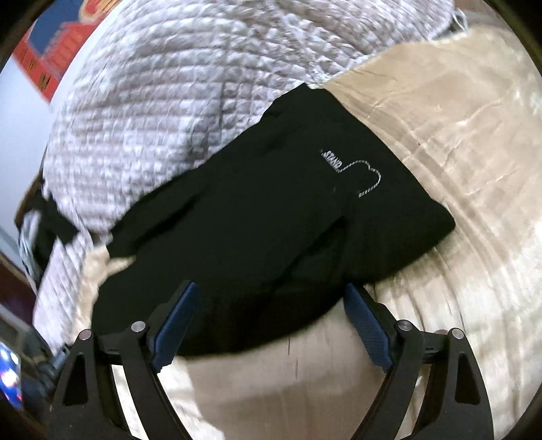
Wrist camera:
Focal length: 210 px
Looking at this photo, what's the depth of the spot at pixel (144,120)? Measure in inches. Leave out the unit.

13.8

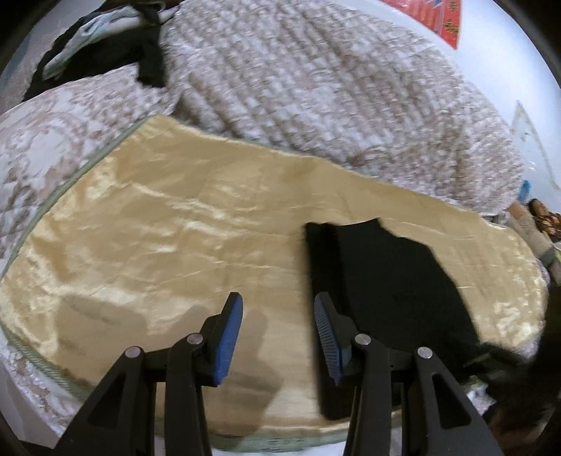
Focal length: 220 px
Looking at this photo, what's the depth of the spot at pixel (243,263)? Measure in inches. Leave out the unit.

8.1

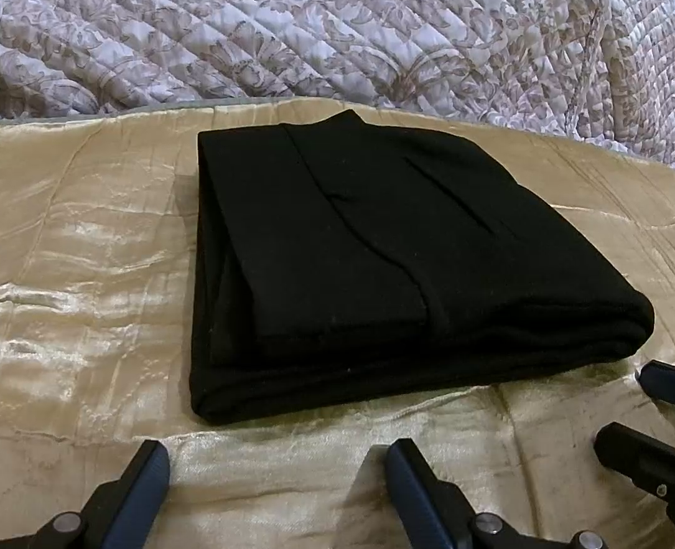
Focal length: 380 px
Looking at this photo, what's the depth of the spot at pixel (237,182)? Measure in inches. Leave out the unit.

6.7

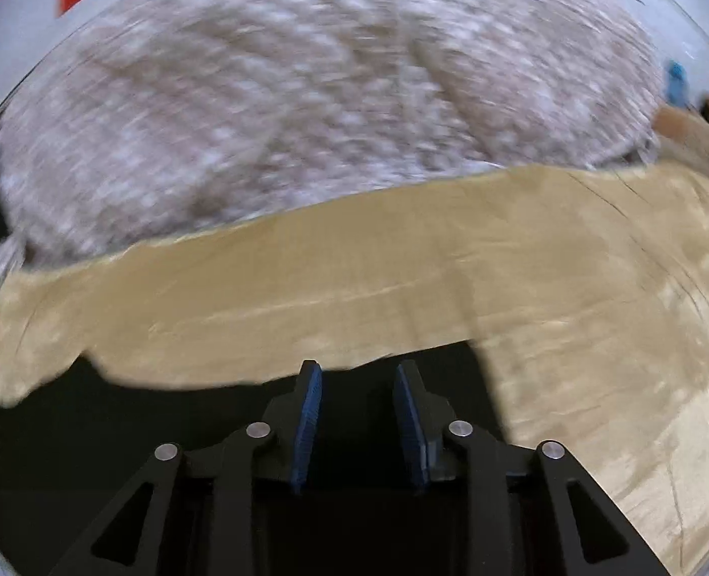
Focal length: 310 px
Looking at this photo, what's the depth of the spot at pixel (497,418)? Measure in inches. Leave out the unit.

5.4

